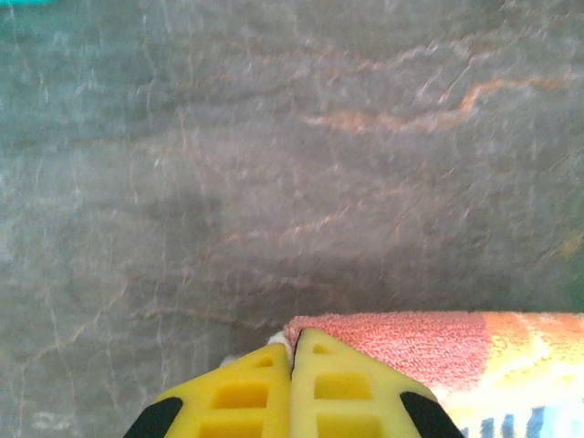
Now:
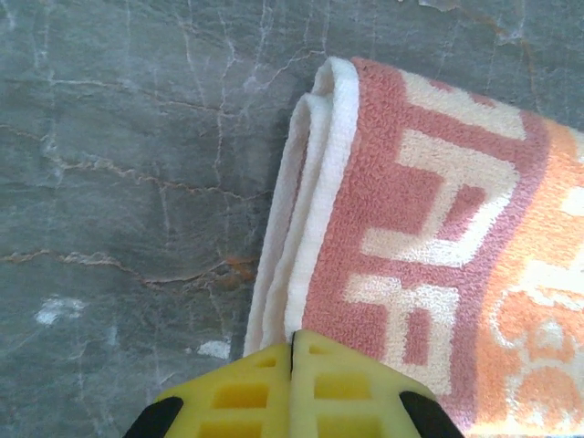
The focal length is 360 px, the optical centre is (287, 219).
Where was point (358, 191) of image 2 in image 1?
out of view
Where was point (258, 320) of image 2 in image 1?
out of view
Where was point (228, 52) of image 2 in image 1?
[142, 395]
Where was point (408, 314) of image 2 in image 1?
out of view
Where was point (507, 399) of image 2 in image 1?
out of view
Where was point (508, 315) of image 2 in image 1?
out of view
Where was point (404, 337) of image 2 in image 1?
out of view
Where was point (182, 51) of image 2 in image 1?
[111, 403]
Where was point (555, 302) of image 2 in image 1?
out of view
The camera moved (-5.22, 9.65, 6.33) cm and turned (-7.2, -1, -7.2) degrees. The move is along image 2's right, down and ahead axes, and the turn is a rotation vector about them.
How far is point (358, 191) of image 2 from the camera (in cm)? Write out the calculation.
Match in image 1: out of view, so can't triangulate
Depth ~ 9.3 cm
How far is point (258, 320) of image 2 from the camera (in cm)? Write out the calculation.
Match in image 1: out of view, so can't triangulate
Depth ~ 10.3 cm
